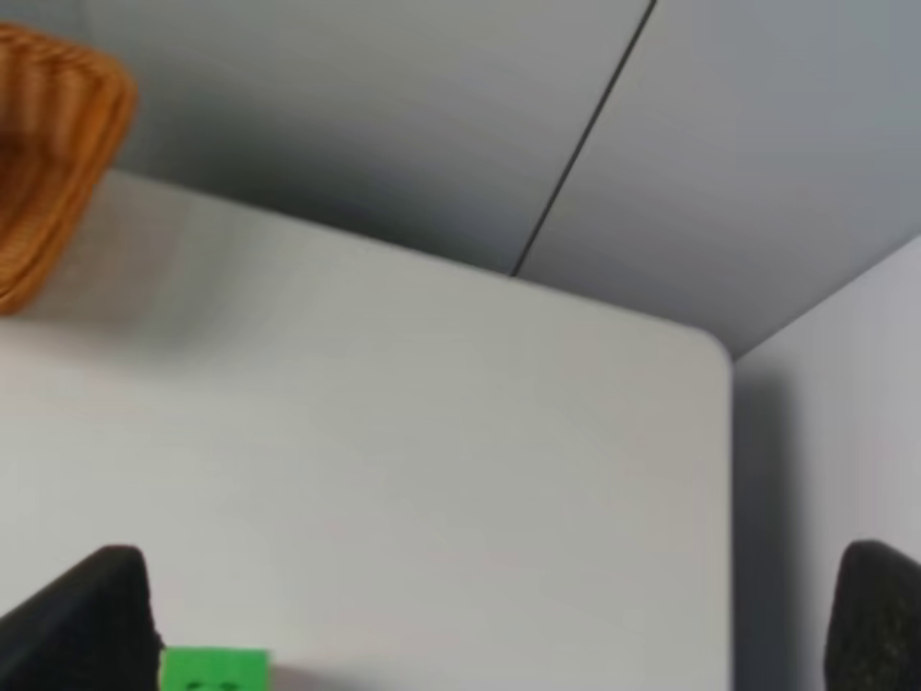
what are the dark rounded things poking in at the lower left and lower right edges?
they look like the fingers of the gripper.
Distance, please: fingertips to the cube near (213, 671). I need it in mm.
about 380 mm
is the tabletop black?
no, the tabletop is white or off-white.
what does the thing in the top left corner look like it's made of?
it looks like it's woven from wicker or a wicker-like plastic.
